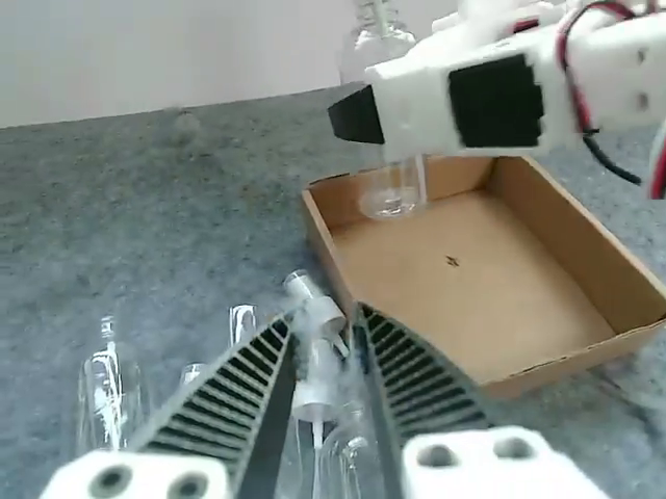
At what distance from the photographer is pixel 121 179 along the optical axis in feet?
1.186

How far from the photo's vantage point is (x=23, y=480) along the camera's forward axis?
21.9 centimetres

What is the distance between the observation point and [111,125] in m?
0.411

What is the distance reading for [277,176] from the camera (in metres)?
0.364

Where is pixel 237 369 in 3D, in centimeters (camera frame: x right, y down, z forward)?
(-2.1, 2.7, 10.4)

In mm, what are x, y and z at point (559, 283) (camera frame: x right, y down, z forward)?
(141, 21, 292)

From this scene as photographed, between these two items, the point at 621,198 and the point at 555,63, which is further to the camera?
the point at 621,198

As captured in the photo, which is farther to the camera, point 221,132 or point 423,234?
point 221,132

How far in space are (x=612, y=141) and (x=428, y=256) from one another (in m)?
0.213

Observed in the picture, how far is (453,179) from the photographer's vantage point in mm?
335

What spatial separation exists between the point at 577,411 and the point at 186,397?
0.219 m

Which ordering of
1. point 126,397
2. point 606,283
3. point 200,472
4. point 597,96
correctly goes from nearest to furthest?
point 200,472, point 597,96, point 126,397, point 606,283

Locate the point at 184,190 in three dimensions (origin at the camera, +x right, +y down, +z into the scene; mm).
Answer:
(-110, -44, 353)

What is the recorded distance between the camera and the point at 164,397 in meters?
0.245

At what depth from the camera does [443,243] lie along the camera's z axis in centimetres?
31.3

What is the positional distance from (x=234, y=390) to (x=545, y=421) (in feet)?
0.646

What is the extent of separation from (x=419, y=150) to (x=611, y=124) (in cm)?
7.2

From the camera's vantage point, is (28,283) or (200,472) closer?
(200,472)

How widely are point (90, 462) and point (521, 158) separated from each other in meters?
0.305

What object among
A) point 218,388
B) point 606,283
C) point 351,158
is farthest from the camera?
point 351,158

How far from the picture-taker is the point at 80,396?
9.69 inches

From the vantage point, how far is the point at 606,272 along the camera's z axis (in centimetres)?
26.9

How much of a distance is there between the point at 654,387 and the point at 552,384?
53mm
